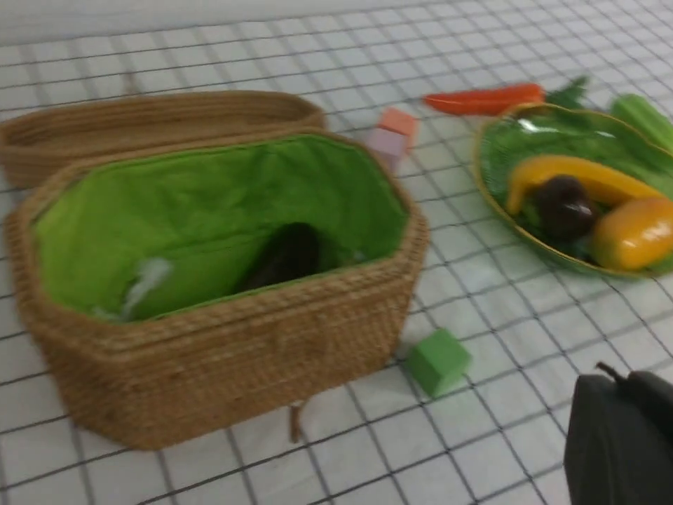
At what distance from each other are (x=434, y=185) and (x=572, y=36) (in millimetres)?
447

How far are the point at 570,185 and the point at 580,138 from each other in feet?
0.51

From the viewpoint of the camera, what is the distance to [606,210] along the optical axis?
646 mm

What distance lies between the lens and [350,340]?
0.44 meters

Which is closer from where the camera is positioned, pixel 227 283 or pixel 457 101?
pixel 227 283

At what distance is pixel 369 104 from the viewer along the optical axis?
2.500 ft

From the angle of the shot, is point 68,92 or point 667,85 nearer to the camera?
point 68,92

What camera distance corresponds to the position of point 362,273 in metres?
0.41

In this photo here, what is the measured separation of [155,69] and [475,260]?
1.419 ft

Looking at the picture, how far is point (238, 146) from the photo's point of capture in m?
0.48

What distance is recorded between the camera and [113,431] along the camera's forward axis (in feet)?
1.39

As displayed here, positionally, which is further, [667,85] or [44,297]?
[667,85]

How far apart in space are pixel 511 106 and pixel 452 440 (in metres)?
0.45

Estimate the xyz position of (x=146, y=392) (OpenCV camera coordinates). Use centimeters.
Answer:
(-11.4, 8.4, 38.6)

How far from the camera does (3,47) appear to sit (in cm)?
74.1

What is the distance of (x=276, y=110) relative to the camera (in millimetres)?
633

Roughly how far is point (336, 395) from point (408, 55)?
527 mm

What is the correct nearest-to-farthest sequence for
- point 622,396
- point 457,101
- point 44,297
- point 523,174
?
point 622,396 → point 44,297 → point 523,174 → point 457,101

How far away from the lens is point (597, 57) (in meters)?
0.91

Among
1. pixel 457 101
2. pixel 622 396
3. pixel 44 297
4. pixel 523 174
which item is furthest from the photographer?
pixel 457 101

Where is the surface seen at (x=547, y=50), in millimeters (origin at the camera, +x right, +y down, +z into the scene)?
(305, -293, 909)

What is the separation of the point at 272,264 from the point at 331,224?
0.208 ft

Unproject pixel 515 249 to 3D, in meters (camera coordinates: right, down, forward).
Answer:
(0.179, -0.003, 0.624)
